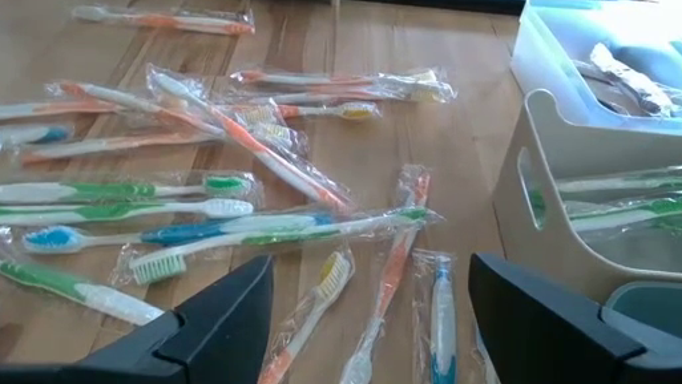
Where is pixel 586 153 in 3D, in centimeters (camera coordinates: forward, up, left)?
(31.0, 2.8, -17.7)

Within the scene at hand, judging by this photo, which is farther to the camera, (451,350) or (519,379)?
(451,350)

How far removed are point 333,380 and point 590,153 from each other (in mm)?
239

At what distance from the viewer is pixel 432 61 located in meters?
0.442

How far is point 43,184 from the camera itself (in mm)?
285

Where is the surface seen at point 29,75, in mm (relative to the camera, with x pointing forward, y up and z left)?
(372, 102, 271)

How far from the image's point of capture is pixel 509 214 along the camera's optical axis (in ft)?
0.928

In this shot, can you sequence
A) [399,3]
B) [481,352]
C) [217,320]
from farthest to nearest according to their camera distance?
[399,3] → [481,352] → [217,320]

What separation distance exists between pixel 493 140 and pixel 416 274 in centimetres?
15.9

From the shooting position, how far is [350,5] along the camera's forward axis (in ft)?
1.665

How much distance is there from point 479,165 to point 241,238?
7.66 inches

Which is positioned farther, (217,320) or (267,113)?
(267,113)

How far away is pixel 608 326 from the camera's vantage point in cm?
6.7

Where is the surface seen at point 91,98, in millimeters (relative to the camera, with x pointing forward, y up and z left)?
(341, 74, 199)

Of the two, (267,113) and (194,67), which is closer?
(267,113)

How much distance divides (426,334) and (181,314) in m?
0.196

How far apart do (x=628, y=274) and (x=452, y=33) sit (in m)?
0.366

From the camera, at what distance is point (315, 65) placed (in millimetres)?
414

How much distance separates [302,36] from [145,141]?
20.8 cm

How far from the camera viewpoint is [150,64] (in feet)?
1.297

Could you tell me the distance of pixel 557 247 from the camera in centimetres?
21.8

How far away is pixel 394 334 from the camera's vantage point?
0.242 meters

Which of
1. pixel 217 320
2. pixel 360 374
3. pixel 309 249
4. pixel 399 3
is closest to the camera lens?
pixel 217 320
